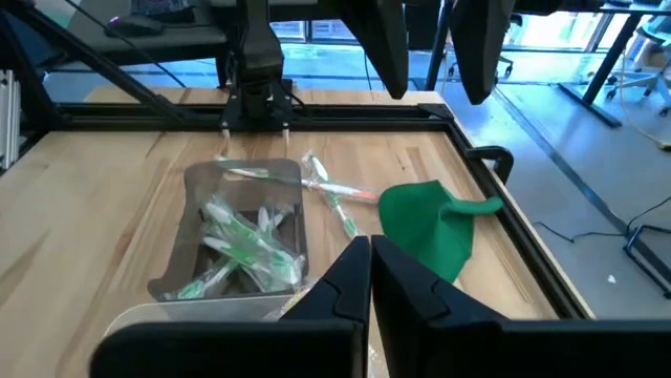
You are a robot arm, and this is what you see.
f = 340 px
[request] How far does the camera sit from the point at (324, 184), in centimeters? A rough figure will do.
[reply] It's roughly 52 centimeters from the lens.
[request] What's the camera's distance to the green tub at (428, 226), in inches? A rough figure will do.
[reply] It's roughly 16 inches from the lens.
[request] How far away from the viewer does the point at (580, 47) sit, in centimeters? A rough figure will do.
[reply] Maybe 379 centimeters.
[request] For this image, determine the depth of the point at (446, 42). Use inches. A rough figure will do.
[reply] Estimated at 100 inches.
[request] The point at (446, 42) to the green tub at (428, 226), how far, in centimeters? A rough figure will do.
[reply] It comes to 252 centimeters.
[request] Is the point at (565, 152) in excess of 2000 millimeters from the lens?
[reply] Yes
